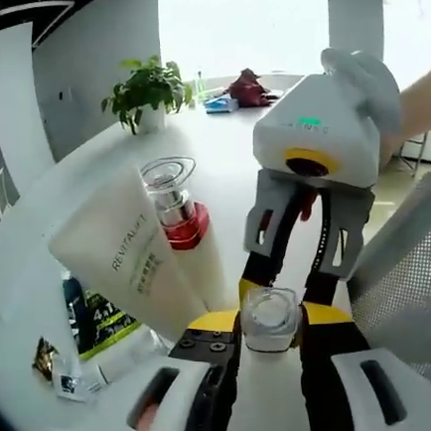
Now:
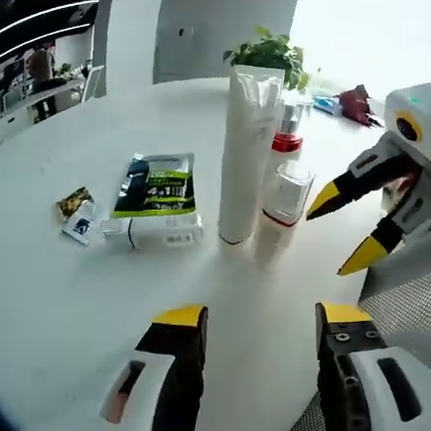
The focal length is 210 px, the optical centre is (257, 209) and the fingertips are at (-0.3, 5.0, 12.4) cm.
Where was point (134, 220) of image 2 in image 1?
[102, 364]
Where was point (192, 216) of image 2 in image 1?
[147, 333]
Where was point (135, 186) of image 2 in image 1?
[80, 315]
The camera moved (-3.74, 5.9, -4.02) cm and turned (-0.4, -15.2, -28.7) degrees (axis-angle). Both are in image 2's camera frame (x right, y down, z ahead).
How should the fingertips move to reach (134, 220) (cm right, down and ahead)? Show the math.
Match in image 1: (102, 364)
Lens distortion: too large to triangulate
Depth by eye ~ 20.5 cm
Right of the camera ~ -13.7 cm
Down from the camera ~ 1.2 cm
From the fingertips = (right, down, depth) - fingertips = (-13.7, 1.2, 20.5) - (-0.3, 5.0, 12.4) = (-13.4, -3.8, 8.1) cm
If I closed now, would that point be between the fingertips? no
